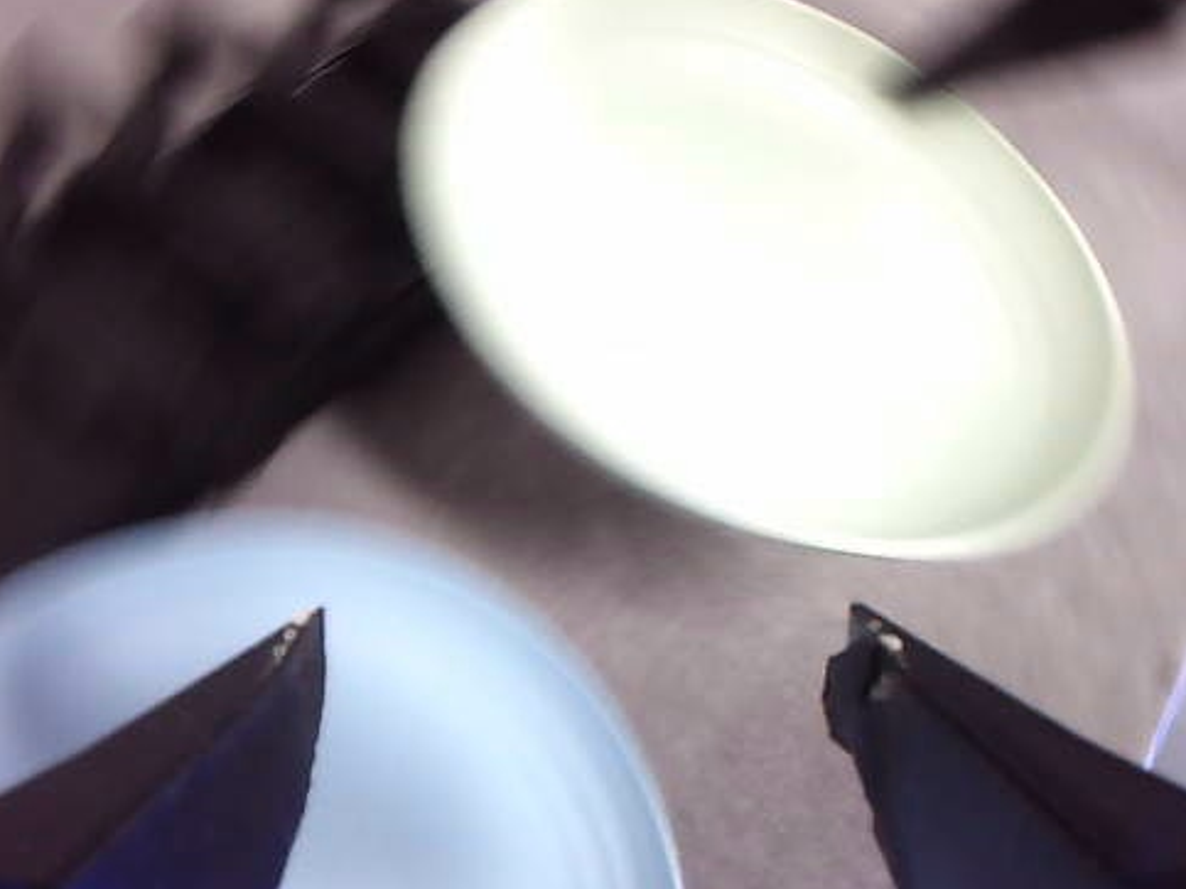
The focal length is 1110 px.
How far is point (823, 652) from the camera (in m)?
0.343
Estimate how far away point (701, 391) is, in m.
0.313
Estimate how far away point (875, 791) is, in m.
0.119
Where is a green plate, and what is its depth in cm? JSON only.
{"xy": [764, 259], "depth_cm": 34.3}
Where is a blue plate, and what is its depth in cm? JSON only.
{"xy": [467, 814], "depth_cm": 29.7}
